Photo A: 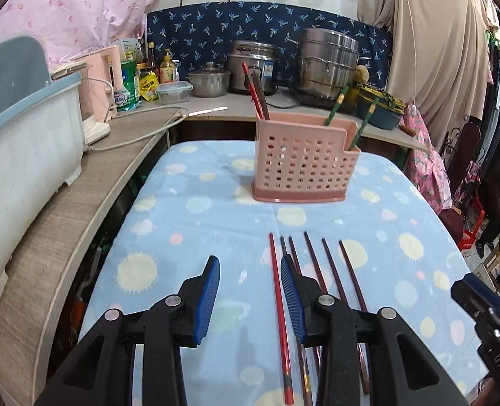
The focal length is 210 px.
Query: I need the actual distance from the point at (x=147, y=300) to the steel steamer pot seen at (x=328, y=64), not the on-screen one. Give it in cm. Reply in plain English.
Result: That's roughly 93.9 cm.
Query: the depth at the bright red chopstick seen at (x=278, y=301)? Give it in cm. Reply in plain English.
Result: The bright red chopstick seen at (x=278, y=301) sits about 23.4 cm away.
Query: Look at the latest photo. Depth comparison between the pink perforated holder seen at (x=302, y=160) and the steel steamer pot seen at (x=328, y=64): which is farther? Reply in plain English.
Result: the steel steamer pot
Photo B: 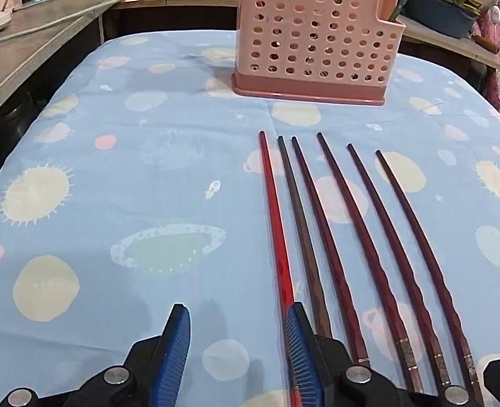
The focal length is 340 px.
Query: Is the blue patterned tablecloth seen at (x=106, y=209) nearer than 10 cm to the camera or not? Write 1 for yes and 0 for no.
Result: 0
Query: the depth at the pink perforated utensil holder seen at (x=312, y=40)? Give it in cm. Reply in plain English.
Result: I'd say 31.4 cm.
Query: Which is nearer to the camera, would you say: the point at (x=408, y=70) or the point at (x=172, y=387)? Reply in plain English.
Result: The point at (x=172, y=387), I think.
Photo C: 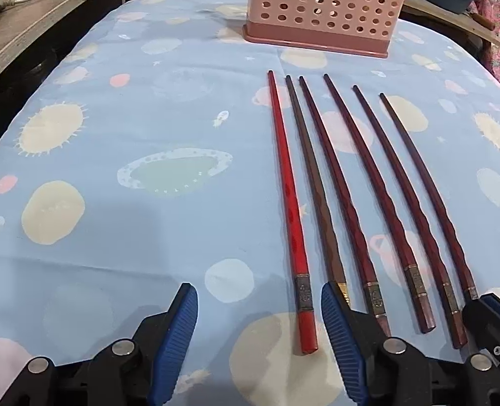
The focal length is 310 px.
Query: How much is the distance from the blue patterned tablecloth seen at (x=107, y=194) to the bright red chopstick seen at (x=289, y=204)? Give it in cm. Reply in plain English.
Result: Around 11.2 cm.
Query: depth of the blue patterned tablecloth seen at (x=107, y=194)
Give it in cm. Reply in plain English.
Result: Depth: 17.6 cm.
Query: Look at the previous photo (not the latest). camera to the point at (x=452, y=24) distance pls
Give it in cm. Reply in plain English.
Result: 70.0 cm.
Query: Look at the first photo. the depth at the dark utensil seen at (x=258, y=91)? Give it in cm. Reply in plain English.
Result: Maybe 29.5 cm.
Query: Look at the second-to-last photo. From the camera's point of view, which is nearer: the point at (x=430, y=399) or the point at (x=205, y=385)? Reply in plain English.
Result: The point at (x=430, y=399) is in front.
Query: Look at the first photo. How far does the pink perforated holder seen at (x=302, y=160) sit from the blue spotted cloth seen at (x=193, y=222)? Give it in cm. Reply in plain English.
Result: My estimate is 19.8 cm.
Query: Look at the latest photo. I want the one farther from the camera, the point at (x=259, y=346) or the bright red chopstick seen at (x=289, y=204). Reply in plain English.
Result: That would be the bright red chopstick seen at (x=289, y=204).
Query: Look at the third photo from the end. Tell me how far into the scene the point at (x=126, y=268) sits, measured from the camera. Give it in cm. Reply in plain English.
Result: It's about 25.0 cm away.
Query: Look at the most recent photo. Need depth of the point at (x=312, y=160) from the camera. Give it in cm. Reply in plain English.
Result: Approximately 20.2 cm.
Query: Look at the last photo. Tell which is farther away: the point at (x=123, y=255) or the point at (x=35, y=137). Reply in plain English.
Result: The point at (x=35, y=137) is the more distant one.
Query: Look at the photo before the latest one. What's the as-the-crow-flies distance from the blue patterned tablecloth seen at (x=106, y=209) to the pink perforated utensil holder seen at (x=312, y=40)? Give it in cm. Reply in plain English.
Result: 25.7 cm
